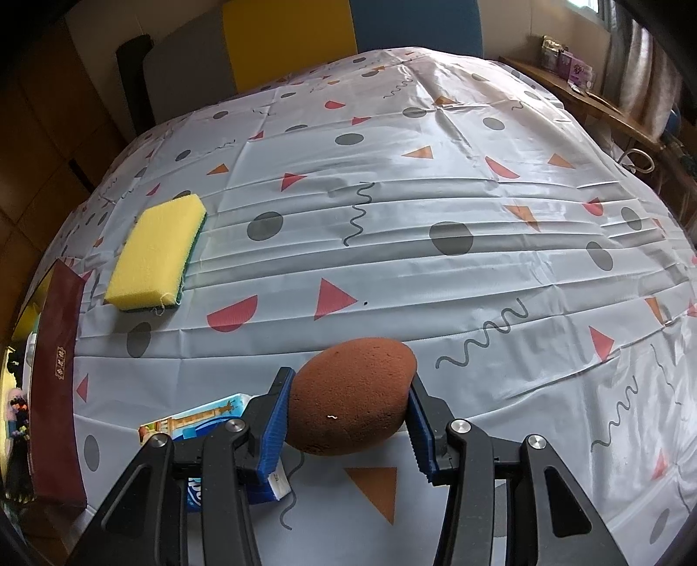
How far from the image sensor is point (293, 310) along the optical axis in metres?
0.157

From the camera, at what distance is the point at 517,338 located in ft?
0.422

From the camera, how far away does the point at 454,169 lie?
202mm

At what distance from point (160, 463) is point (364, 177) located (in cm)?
22.9

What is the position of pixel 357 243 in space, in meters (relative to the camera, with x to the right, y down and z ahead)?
(0.007, -0.040, 0.175)

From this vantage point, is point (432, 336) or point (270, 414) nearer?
point (270, 414)

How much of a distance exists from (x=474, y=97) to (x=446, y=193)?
0.216 meters

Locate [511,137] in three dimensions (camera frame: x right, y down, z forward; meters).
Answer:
(0.186, -0.187, 0.216)

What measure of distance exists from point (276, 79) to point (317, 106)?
463 mm

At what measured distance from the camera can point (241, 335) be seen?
6.03 inches

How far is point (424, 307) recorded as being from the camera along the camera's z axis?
0.482ft

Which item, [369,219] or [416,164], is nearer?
[369,219]

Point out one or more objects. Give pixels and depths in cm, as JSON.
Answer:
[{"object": "table", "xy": [436, 196], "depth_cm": 18.7}, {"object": "brown egg-shaped sponge", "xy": [349, 396], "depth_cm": 9.5}, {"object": "blue tissue pack", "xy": [209, 418], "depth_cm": 10.2}, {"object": "yellow sponge", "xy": [159, 253], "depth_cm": 16.2}]

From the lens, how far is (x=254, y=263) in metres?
0.179

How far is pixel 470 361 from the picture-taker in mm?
129

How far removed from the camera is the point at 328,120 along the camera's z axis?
11.09 inches

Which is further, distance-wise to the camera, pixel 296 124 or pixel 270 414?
pixel 296 124

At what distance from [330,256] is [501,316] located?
112 mm
